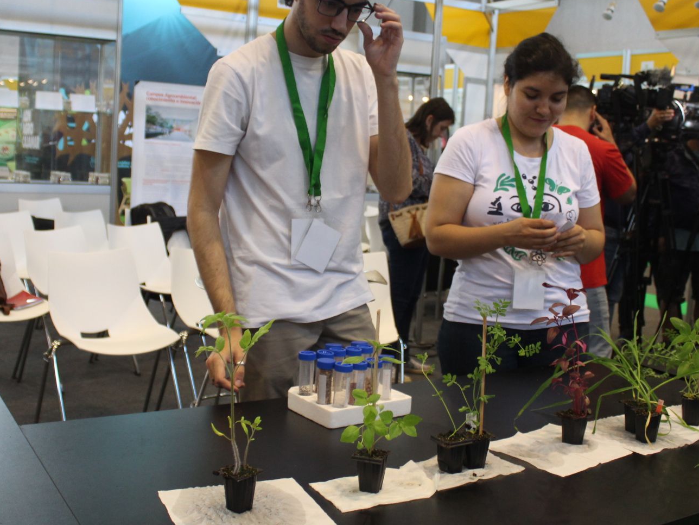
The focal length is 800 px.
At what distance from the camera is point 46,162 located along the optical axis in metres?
7.59

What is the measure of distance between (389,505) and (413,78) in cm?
833

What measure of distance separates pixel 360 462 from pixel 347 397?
286 millimetres

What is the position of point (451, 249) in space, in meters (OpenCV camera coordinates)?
(0.25, -0.03, 2.01)

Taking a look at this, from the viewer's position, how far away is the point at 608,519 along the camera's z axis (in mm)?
1050

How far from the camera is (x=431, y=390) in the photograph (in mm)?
1586

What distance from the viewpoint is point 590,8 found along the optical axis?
39.2ft

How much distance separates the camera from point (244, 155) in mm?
1562

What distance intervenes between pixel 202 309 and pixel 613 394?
253 centimetres

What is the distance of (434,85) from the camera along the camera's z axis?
526 cm

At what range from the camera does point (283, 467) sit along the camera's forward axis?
46.1 inches

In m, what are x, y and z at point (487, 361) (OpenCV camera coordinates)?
(0.21, 0.15, 1.25)

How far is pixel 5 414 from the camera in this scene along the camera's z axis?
4.32ft

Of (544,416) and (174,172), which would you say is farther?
(174,172)

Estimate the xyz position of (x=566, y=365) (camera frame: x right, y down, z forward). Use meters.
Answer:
(0.36, 0.17, 1.33)

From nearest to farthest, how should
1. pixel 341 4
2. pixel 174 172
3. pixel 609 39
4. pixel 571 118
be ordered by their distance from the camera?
pixel 341 4, pixel 571 118, pixel 174 172, pixel 609 39

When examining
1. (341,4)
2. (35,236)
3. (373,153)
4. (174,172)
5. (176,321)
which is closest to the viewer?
(341,4)

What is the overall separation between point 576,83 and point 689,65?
480cm

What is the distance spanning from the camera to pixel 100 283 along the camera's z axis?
12.2ft

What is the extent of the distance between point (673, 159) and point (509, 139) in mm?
3237

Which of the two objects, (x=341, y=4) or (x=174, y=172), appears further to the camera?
(x=174, y=172)

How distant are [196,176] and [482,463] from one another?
751mm

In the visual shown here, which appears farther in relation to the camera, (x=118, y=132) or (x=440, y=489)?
(x=118, y=132)
